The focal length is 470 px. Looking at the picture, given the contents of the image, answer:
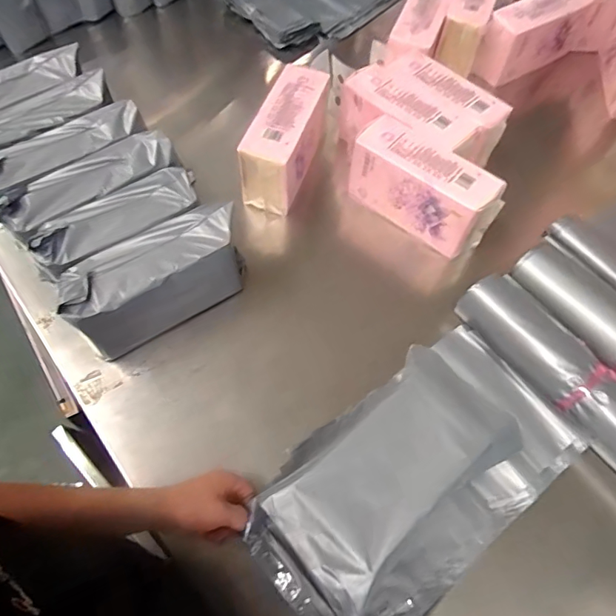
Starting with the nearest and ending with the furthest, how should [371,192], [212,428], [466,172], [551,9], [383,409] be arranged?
[383,409] < [212,428] < [466,172] < [371,192] < [551,9]

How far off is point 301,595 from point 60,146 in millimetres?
740

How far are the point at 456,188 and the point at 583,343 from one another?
305 millimetres

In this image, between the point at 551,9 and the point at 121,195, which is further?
the point at 551,9

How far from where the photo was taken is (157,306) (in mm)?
687

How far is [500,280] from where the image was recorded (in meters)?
0.75

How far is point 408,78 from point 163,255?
0.57 m

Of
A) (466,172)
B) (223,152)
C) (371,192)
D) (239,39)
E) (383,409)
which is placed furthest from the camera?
(223,152)

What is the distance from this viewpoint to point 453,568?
605 millimetres

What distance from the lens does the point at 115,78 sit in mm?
1214

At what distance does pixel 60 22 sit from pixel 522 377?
1312mm

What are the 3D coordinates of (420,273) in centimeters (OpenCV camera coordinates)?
(21.2, -6.5, 89.4)

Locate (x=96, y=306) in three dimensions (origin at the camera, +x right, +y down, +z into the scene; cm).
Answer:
(-27.7, -0.2, 62.1)

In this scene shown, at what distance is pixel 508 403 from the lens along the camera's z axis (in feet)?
2.28

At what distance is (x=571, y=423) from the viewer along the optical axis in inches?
26.77

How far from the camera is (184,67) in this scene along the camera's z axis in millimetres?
1231

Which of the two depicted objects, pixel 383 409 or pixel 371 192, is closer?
pixel 383 409

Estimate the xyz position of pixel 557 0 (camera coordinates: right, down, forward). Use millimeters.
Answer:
(554, -682, 1049)

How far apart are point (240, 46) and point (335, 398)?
0.98 m

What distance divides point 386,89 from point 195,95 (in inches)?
25.39

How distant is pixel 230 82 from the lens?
128.9cm

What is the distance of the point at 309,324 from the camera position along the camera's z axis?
782mm

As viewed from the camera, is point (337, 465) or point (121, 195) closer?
point (337, 465)
